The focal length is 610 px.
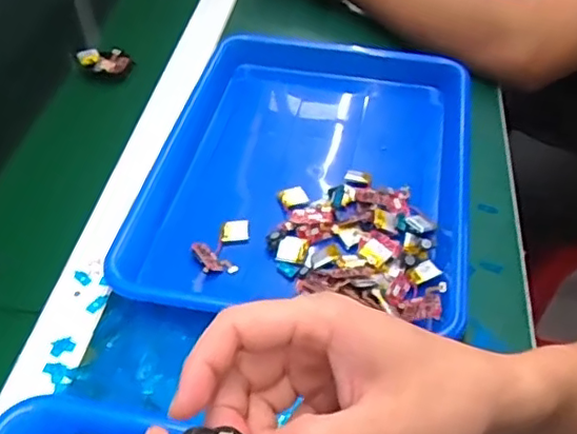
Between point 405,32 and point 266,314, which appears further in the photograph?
point 405,32

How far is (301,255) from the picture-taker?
1.495ft

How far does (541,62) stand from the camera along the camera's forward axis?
22.60 inches

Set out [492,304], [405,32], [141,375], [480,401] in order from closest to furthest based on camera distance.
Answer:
[480,401] → [141,375] → [492,304] → [405,32]

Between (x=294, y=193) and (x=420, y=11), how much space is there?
26.9 cm

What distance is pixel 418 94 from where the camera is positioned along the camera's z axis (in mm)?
601

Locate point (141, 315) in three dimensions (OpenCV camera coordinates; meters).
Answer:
(-0.103, 0.069, 0.431)

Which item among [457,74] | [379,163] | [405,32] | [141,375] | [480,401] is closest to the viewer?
[480,401]

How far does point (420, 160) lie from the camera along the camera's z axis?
52.9 centimetres

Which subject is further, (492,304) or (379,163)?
(379,163)

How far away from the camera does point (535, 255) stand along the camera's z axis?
895mm

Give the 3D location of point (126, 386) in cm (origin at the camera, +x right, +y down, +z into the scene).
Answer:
(-10.2, 10.7, 38.9)

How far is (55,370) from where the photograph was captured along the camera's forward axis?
1.311 ft

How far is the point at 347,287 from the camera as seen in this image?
16.15 inches

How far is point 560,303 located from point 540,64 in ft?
2.864

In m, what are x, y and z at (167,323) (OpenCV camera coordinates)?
(-0.083, 0.074, 0.424)

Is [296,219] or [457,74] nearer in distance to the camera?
[296,219]

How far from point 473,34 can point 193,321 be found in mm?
384

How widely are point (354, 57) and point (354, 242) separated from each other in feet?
0.771

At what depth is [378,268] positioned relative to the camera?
437mm

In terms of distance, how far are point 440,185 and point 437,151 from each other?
0.042 m

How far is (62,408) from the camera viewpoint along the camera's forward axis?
1.163 ft

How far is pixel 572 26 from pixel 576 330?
936 mm
